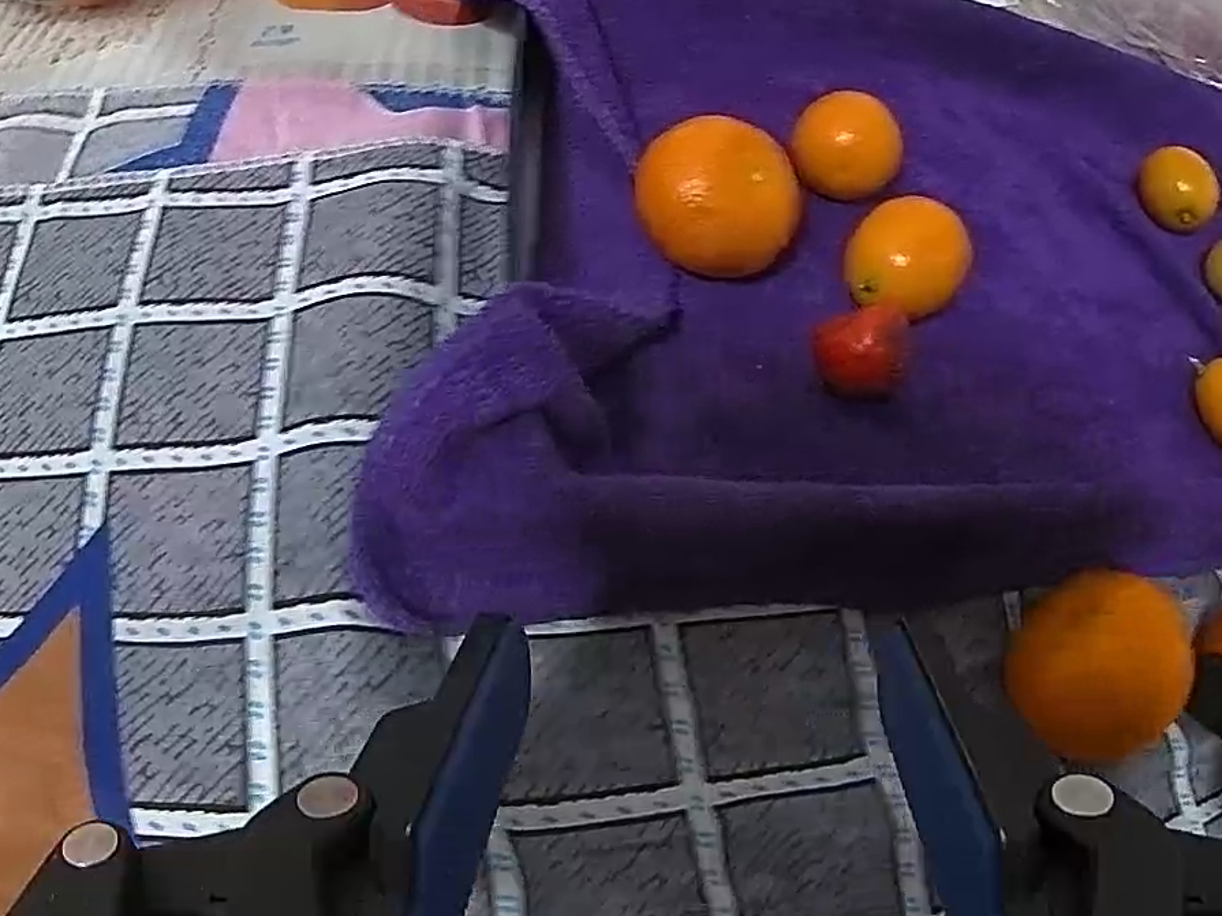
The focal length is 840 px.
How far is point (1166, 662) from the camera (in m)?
0.156
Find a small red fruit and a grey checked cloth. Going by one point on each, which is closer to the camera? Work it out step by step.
Small red fruit: pixel (858, 351), depth ≈ 19.0 cm
Grey checked cloth: pixel (736, 886), depth ≈ 14.2 cm
Comparison: 14.2 < 19.0
Closer: grey checked cloth
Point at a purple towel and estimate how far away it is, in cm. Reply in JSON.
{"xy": [631, 437], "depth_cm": 18.1}
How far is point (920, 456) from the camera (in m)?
0.201
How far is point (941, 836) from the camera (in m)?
0.084
